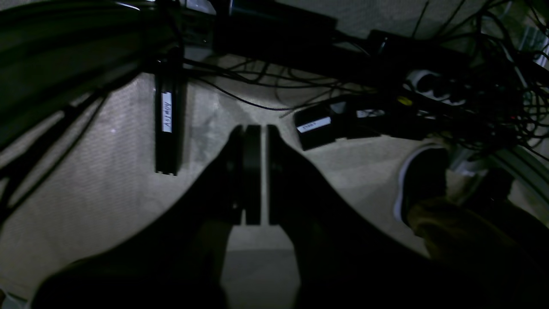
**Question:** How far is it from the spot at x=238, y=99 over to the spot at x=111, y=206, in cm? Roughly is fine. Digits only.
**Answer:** 55

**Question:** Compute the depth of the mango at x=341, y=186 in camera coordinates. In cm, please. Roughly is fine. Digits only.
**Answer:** not found

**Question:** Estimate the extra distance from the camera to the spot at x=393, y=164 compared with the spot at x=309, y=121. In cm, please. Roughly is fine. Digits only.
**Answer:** 10

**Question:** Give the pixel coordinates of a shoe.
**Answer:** x=422, y=180

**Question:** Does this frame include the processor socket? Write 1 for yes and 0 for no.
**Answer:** 0

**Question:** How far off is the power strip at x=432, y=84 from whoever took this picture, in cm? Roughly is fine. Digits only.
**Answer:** 44

